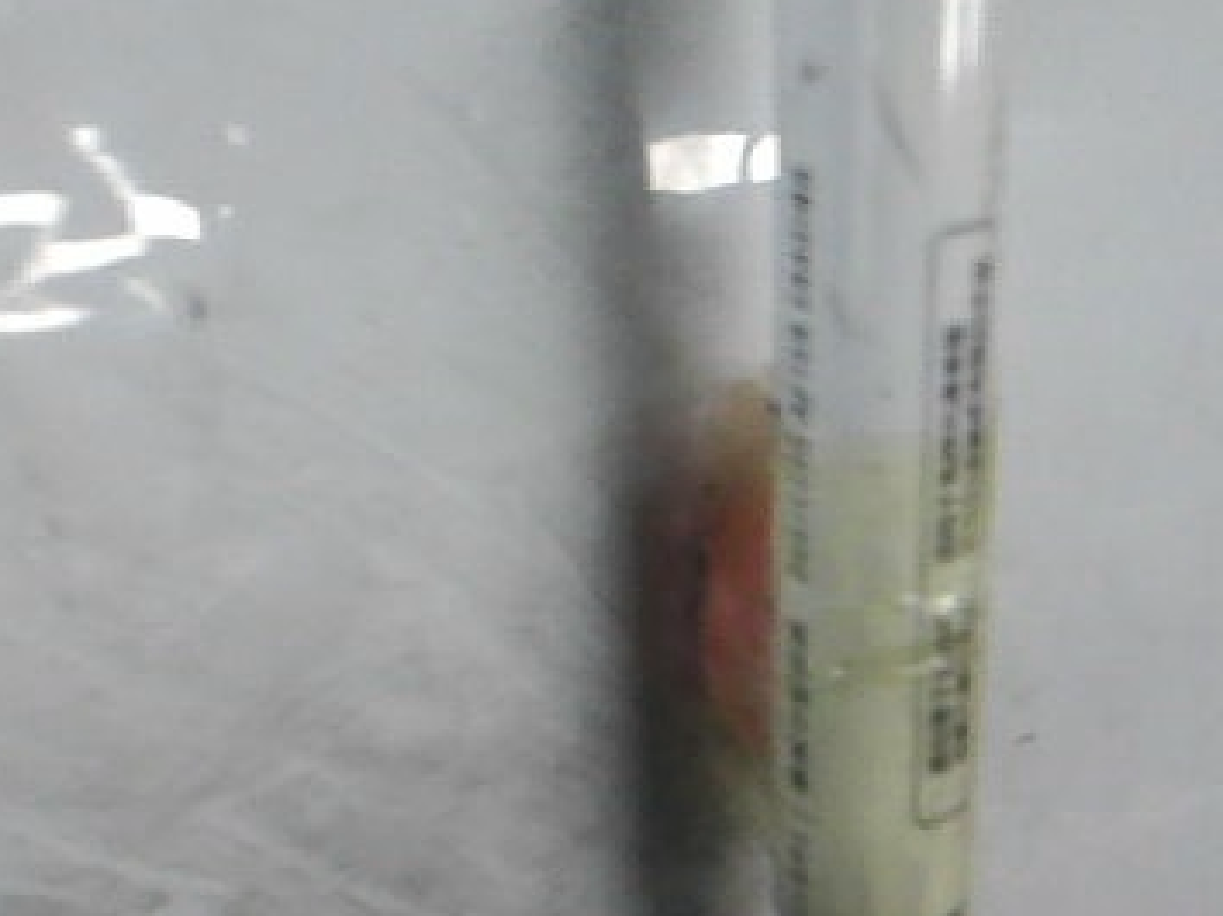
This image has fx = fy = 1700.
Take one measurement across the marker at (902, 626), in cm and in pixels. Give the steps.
Actual size ≈ 1.5 cm
Opposite edges: (778, 623), (978, 628)
Size in the image = √((978 - 778)² + (628 - 623)²) = 200 px
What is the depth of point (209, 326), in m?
0.11
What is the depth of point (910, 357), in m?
0.11
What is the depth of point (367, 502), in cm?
12.3
